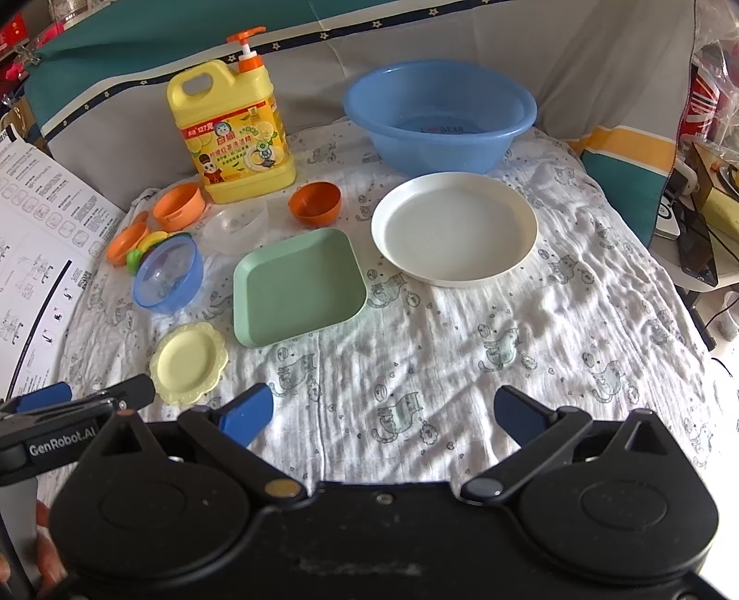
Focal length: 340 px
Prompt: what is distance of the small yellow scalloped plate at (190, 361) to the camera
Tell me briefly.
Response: 319 millimeters or so.

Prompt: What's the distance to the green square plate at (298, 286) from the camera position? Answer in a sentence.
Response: It's about 364 millimeters away.

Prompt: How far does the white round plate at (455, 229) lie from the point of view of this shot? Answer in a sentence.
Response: It's about 384 millimeters away.

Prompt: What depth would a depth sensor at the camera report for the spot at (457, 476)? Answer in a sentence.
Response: I'd say 232 millimeters.

